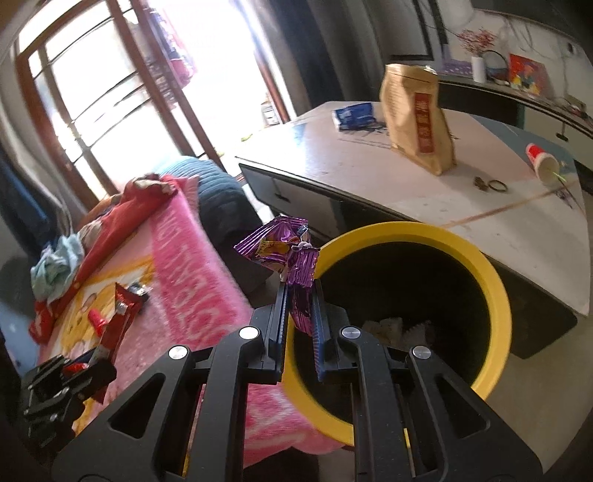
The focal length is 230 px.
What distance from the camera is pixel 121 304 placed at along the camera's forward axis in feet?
0.398

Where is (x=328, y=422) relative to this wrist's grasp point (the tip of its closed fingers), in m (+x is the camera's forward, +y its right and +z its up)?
(0.027, 0.028, -0.134)

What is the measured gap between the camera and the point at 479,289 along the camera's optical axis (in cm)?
20.0

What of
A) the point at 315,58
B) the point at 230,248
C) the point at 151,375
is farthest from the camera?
the point at 315,58

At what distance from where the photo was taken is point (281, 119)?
1.824 meters

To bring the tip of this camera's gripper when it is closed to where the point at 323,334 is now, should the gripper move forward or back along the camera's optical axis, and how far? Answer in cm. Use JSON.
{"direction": "back", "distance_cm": 4.8}

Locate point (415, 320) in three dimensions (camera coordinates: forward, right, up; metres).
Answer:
(0.363, 0.221, -0.157)

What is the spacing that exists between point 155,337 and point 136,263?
205mm

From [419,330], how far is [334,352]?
0.355 m

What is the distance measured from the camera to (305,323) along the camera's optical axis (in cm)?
11.3

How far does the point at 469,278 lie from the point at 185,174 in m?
1.028

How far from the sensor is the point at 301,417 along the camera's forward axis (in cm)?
14.4

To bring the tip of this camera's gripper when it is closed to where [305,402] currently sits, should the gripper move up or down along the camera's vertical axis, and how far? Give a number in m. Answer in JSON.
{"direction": "down", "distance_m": 0.123}

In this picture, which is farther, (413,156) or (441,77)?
(441,77)

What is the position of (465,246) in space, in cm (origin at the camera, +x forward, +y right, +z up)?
(22.4, 20.7, -1.3)

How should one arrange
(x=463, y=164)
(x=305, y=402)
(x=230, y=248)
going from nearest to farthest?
(x=305, y=402), (x=463, y=164), (x=230, y=248)

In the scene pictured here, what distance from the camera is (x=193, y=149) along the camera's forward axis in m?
1.512

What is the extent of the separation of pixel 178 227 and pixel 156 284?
0.132 m

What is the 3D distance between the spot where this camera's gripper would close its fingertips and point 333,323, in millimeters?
43

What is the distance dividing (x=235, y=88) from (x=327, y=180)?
7.344 ft

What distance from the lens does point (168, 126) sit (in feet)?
4.212

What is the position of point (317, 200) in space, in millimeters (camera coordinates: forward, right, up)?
(671, 61, 104)

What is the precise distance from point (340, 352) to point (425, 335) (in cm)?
34.9

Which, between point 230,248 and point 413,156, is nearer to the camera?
point 413,156

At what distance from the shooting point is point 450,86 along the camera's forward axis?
1.019 metres

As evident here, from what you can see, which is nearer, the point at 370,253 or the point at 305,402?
the point at 305,402

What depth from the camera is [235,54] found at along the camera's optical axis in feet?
5.913
